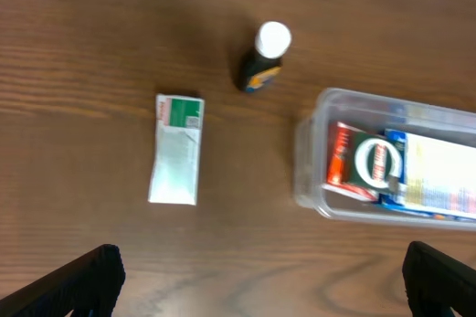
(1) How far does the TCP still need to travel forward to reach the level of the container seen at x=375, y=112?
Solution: 27.0 cm
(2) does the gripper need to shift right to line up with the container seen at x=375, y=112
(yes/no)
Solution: Yes
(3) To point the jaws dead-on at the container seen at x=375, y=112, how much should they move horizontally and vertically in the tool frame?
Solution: Right by 14.2 cm; down by 4.0 cm
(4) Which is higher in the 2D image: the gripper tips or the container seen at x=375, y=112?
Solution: The container seen at x=375, y=112
